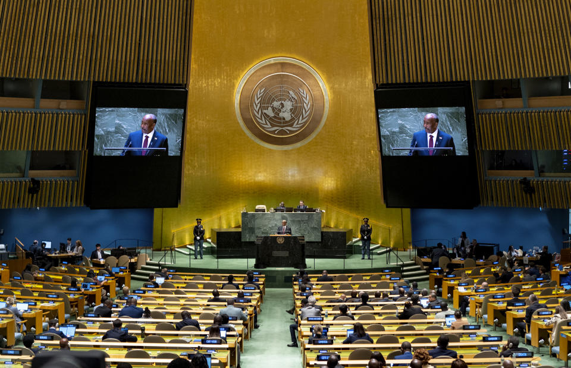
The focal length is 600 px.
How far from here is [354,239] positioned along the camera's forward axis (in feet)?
73.6

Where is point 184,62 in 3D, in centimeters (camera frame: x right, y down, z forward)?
(-330, -399, 1966)

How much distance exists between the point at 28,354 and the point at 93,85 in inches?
491

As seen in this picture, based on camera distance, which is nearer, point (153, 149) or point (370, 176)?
point (153, 149)

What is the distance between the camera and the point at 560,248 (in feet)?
72.1

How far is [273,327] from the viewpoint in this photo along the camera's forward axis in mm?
13477

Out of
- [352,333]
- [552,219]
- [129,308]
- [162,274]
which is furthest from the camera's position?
[552,219]

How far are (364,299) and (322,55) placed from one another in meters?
13.0

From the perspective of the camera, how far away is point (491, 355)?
8117 millimetres

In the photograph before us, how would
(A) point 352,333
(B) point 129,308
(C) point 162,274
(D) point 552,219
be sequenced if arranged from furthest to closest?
(D) point 552,219
(C) point 162,274
(B) point 129,308
(A) point 352,333

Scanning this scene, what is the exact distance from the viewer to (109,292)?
1609 centimetres

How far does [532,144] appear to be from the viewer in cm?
1894

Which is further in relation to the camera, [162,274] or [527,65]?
[527,65]

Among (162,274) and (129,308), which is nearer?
(129,308)

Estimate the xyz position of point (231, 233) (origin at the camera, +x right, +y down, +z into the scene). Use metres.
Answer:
(-1.86, 1.71, 20.83)

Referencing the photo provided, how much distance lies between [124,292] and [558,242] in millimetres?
16256

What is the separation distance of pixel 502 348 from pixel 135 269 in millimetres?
13704

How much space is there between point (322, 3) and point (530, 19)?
762 cm

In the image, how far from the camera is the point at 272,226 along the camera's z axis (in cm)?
2078

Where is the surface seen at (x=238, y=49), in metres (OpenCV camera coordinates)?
(-1.78, -5.05, 22.58)

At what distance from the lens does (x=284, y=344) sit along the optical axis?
12.1 metres

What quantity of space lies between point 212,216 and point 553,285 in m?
12.5

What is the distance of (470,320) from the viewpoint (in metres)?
14.1
